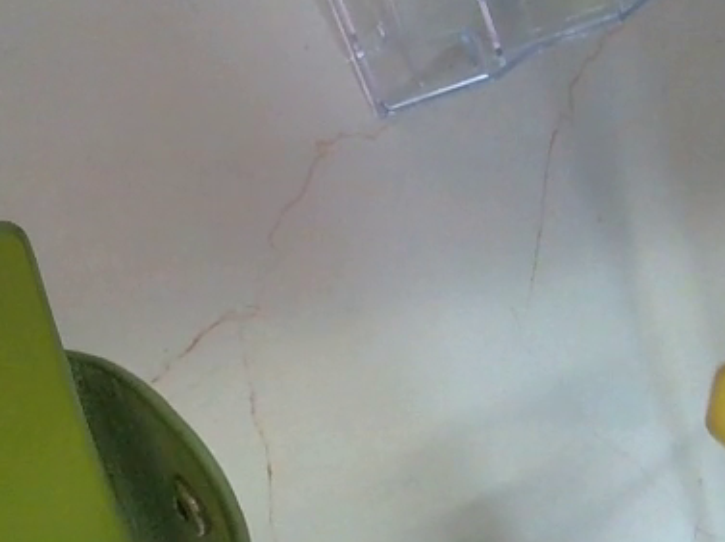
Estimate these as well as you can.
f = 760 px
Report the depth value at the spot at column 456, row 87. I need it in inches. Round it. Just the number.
8

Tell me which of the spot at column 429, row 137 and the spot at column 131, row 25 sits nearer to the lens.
spot at column 131, row 25

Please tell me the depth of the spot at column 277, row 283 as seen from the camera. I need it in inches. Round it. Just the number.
7

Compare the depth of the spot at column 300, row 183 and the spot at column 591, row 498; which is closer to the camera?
spot at column 300, row 183

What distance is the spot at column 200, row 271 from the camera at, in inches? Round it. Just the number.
6

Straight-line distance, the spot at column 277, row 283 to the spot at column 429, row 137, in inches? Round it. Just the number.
3

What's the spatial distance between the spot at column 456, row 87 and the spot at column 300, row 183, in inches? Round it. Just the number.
2

